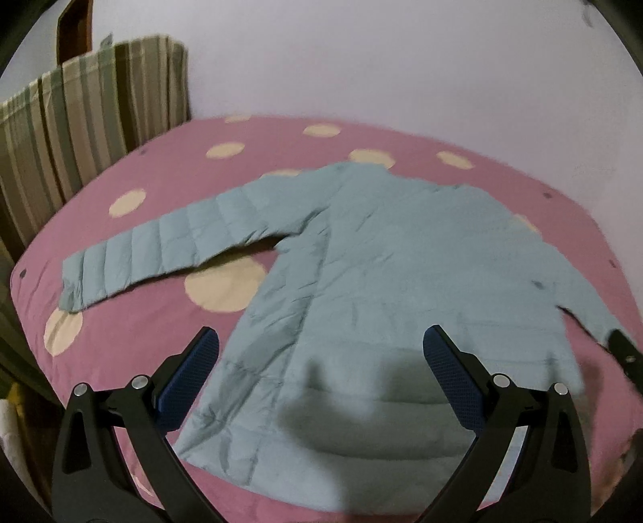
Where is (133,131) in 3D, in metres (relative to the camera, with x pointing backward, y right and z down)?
(-0.632, -0.722, -0.495)

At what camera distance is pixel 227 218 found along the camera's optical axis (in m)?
0.35

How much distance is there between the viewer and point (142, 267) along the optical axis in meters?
0.28

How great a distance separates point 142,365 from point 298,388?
0.576 ft

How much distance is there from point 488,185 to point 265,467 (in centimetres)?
72.1

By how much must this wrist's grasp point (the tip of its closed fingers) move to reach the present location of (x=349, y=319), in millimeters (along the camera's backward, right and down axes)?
(-115, 28, 24)

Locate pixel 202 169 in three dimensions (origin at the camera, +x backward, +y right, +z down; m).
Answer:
(-0.514, -0.287, -0.220)

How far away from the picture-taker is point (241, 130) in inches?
28.09

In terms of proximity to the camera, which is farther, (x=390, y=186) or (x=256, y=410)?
(x=390, y=186)

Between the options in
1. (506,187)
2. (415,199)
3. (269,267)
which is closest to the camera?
(269,267)

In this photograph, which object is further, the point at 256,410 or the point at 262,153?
the point at 262,153

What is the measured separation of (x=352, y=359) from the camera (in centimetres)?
21.5

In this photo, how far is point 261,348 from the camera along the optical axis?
21.7cm

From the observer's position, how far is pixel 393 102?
670 mm

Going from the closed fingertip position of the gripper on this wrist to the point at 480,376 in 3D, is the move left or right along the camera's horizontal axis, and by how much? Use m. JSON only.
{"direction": "right", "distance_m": 0.056}

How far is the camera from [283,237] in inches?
13.64

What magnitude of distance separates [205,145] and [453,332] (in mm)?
769

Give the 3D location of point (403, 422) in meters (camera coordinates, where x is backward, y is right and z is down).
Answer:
(-0.169, 0.069, 0.137)

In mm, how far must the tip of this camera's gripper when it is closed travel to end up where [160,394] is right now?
89

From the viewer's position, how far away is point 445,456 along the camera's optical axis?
14.2 centimetres

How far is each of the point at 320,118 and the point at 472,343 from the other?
860 millimetres

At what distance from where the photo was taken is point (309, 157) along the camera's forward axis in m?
0.55

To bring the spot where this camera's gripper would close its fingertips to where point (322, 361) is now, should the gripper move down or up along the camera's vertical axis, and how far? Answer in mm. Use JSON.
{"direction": "down", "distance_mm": 57}

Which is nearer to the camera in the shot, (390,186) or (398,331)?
(398,331)

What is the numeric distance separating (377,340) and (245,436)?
0.15 metres

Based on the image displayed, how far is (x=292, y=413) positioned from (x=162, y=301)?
0.21 m

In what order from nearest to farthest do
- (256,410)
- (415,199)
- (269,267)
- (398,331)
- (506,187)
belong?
1. (256,410)
2. (398,331)
3. (269,267)
4. (415,199)
5. (506,187)
